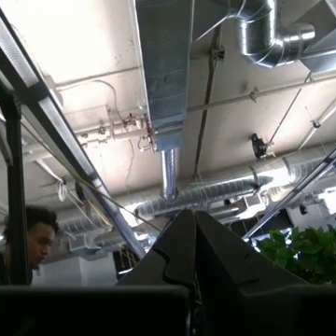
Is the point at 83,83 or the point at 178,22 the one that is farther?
the point at 83,83

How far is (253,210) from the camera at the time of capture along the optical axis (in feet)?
16.09

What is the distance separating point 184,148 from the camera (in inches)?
144.78

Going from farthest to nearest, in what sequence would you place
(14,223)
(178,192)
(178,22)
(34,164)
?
(178,192), (34,164), (178,22), (14,223)

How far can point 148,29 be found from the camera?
1.75 m

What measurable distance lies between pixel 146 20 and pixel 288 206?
4279mm

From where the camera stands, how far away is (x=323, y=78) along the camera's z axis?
3143 mm

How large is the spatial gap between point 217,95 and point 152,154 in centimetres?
103.8

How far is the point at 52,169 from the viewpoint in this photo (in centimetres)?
342.9

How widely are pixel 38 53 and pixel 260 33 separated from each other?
5.056 feet

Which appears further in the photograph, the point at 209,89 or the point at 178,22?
the point at 209,89

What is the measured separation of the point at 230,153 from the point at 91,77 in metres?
2.19

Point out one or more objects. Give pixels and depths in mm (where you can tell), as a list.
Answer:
- ceiling [231, 136]: 3711 mm
- person [42, 241]

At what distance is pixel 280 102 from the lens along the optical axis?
336.6 centimetres

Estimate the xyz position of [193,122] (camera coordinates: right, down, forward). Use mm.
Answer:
(277, -488, 3302)

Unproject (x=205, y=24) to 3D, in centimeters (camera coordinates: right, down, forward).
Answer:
(25.0, -94.7, 201.3)

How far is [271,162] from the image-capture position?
14.019ft

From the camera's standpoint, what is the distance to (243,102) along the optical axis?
3.20 m
